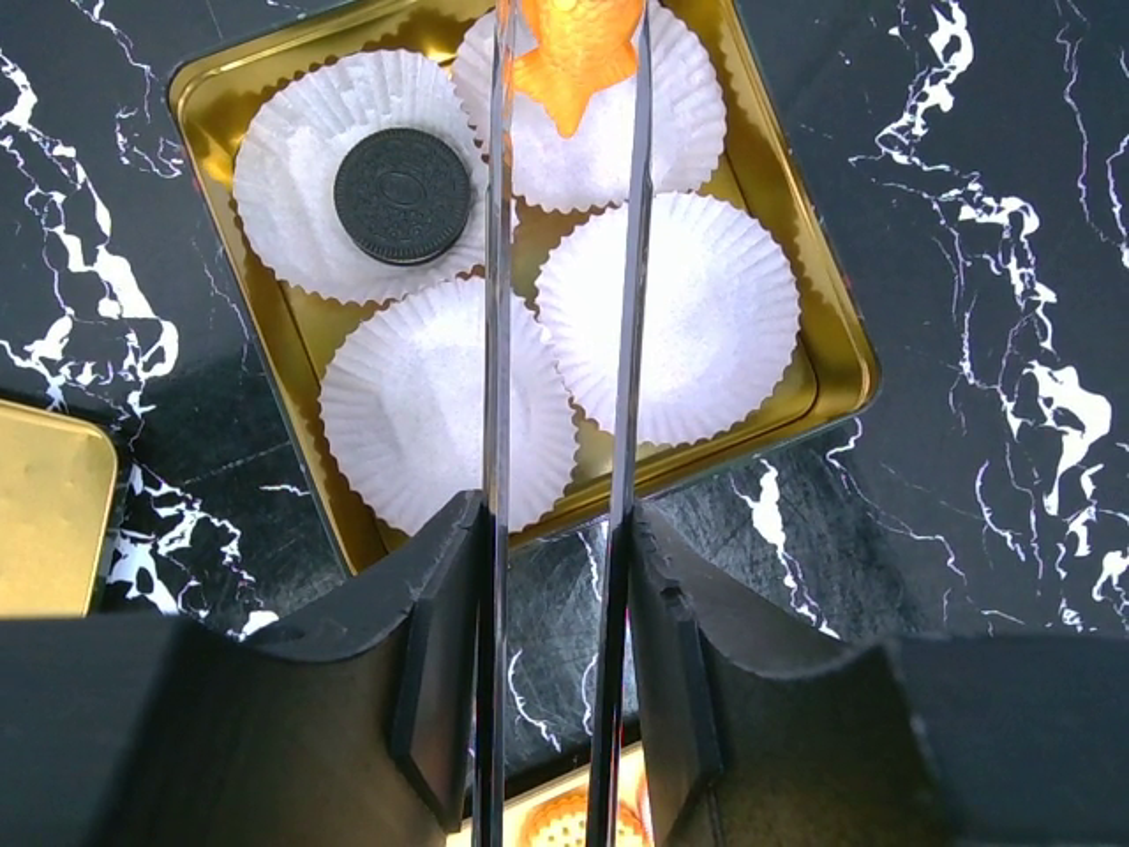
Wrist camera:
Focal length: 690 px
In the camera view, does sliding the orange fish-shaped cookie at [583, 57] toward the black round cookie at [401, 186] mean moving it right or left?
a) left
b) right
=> a) left
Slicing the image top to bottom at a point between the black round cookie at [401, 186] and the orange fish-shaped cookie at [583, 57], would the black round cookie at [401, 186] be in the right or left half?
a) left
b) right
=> a) left
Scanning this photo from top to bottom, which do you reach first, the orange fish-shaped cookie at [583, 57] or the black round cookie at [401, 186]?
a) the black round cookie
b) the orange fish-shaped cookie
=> b) the orange fish-shaped cookie
